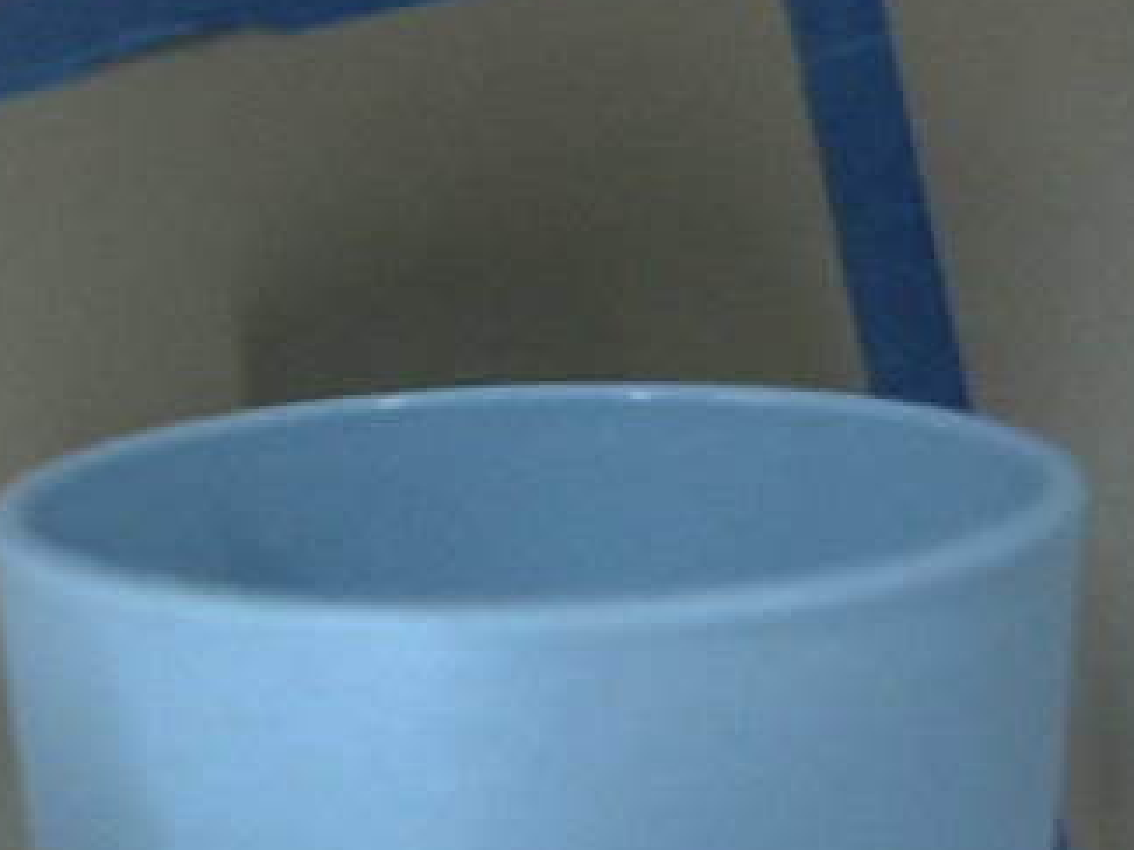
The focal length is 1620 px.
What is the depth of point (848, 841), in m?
0.13
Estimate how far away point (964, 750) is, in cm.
15.2
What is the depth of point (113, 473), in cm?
14.6
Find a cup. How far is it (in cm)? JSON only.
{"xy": [523, 774], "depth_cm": 9.7}
